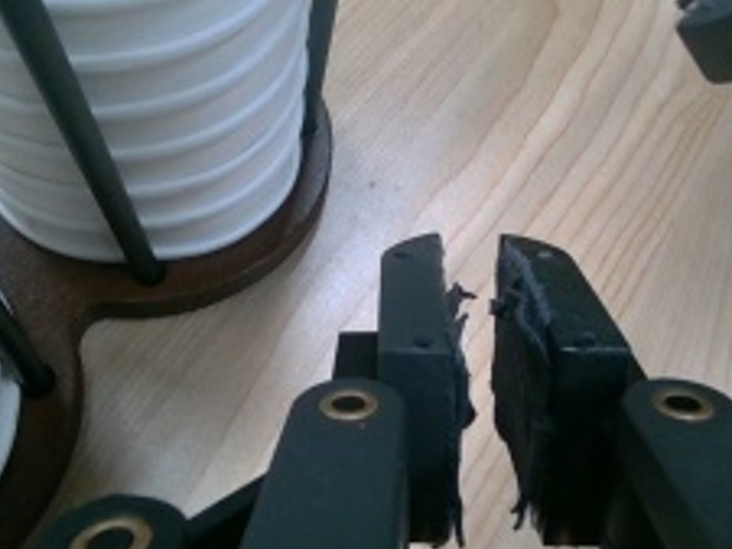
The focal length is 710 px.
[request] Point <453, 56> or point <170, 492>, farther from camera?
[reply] point <453, 56>
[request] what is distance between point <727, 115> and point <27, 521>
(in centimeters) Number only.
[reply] 25.5
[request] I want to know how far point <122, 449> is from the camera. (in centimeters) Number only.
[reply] 17.3
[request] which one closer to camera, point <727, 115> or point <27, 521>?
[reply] point <27, 521>
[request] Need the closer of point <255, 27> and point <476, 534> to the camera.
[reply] point <255, 27>
